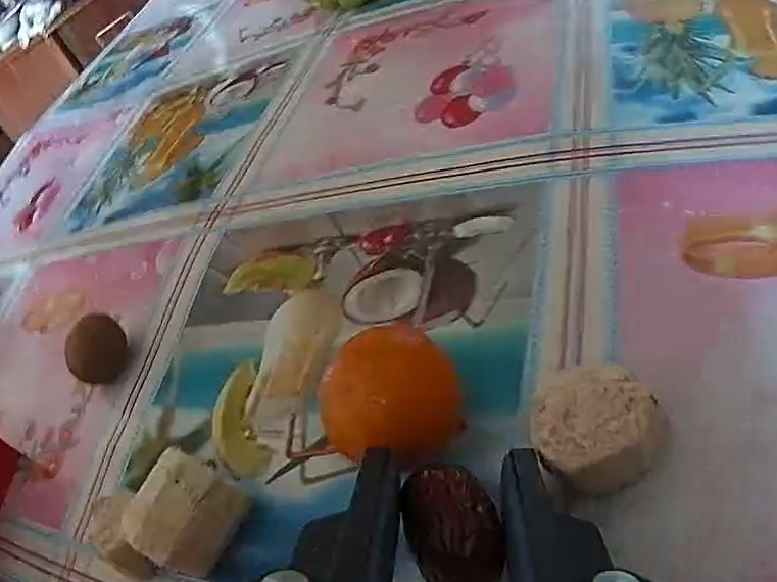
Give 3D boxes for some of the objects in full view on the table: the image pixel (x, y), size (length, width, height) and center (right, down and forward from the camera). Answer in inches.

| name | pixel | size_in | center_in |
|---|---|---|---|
| beige candy block | [185, 514] | [1.1, 0.7, 0.9] | [-1.9, 2.2, 5.7] |

